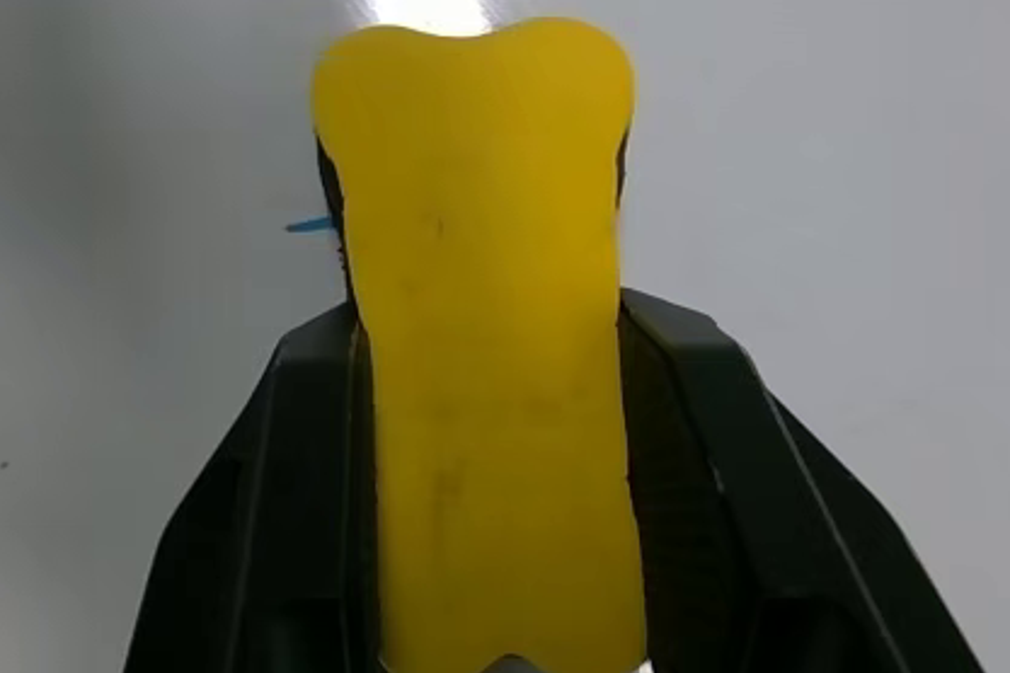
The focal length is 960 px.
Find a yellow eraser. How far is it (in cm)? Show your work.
Pixel: (480, 223)
Opposite edges: (471, 37), (492, 664)
Span in pixels = √((492 - 471)² + (664 - 37)²) = 627 px
Real span ≈ 6.1 cm
Depth = focal length × real span / span in pixels = 960 × 6.1 / 627 = 9.3 cm
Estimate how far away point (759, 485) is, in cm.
6.8
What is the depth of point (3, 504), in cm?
11.7
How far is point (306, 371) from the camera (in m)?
0.082
